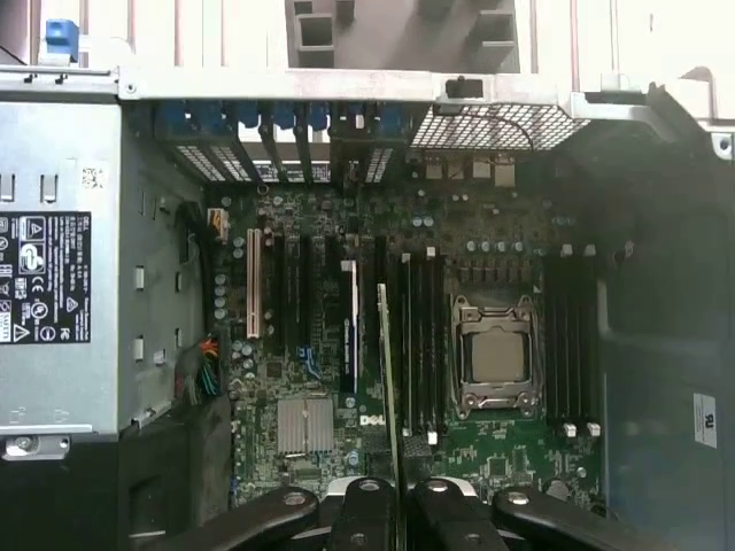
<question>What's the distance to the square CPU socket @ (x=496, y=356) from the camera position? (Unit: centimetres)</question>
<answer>37.6 centimetres</answer>
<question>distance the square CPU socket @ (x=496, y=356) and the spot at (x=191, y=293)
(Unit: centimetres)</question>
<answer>24.6 centimetres</answer>
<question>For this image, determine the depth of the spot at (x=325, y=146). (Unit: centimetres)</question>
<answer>28.7 centimetres</answer>
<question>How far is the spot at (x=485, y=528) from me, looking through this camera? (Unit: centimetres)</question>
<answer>9.1 centimetres</answer>
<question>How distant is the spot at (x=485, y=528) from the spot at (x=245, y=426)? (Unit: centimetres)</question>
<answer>30.8 centimetres</answer>
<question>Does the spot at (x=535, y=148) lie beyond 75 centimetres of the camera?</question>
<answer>no</answer>
